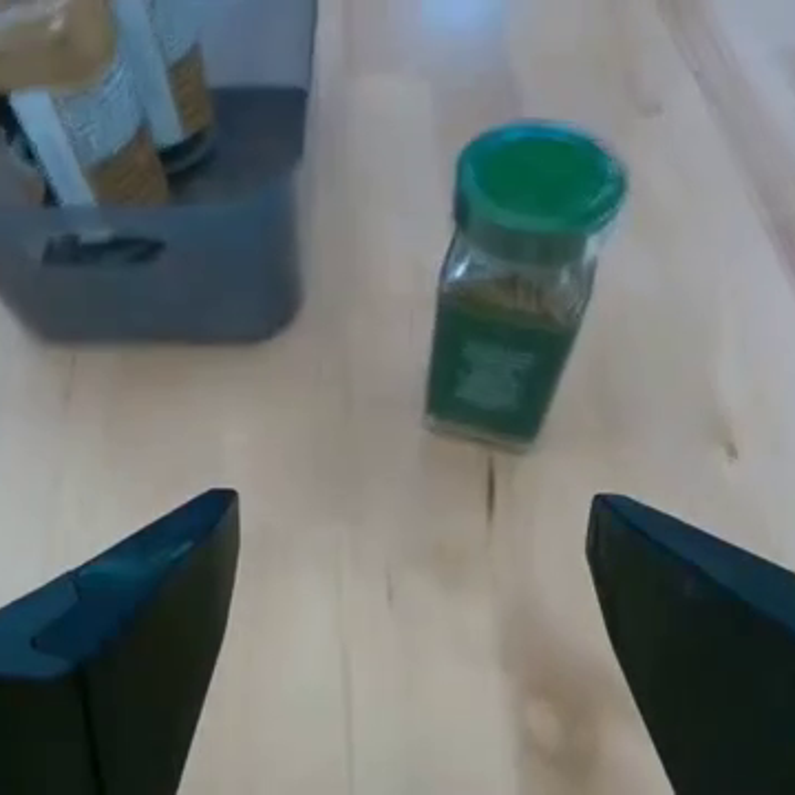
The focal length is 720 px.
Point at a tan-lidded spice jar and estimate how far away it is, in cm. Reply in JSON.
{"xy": [32, 47], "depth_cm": 23.2}
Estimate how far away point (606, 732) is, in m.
0.21
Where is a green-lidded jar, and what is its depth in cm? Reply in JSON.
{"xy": [542, 179], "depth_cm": 18.2}
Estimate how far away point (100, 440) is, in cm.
27.0
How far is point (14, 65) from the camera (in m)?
0.23
